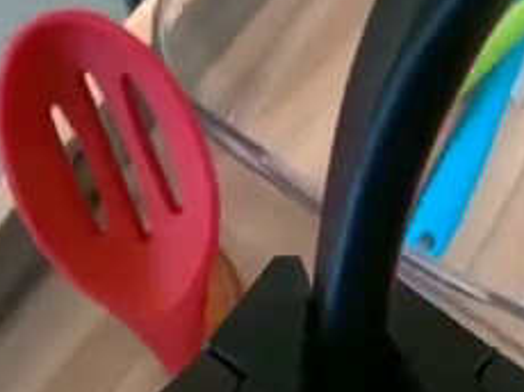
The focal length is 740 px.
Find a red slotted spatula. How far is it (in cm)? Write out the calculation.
Pixel: (105, 190)
Edges: (25, 225), (209, 156)
Size in the image = √((209 − 25)² + (225 − 156)²) = 197 px
Real size ≈ 5.6 cm
Depth = focal length × real size / size in the image = 740 × 5.6 / 197 = 21.0 cm
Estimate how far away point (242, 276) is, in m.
0.292
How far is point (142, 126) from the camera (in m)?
0.200
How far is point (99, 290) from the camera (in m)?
0.207
